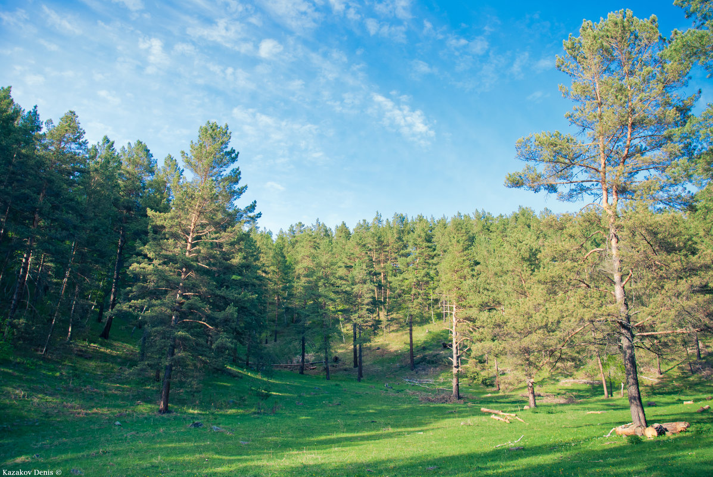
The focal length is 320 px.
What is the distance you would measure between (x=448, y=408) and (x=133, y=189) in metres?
37.8

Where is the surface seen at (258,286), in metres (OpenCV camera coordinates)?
(-12.47, 6.08, 41.09)

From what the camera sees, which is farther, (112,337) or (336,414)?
(112,337)

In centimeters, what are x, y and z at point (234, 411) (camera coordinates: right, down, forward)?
(-930, 1320, 2452)

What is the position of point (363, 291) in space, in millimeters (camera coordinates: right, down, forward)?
(1079, 8001, 48594)

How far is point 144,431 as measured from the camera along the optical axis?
17.2 m

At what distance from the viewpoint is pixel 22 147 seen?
2297cm

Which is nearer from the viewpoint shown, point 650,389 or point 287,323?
point 650,389

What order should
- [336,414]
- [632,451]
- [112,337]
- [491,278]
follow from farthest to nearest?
1. [491,278]
2. [112,337]
3. [336,414]
4. [632,451]

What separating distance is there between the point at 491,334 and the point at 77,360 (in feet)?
114

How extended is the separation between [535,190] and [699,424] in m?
12.1

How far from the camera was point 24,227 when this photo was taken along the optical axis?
2178cm

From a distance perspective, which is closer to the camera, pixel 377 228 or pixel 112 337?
pixel 112 337

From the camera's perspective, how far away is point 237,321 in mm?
29156

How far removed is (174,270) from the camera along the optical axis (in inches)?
916

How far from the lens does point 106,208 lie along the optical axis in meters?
28.5

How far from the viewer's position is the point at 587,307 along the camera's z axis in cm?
1403

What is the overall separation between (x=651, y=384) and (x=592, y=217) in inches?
1294

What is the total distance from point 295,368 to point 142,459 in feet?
133

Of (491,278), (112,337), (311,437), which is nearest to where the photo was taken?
(311,437)

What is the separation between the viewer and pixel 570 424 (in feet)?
60.6

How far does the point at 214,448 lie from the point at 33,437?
8.54 meters

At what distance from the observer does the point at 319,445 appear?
51.6 ft
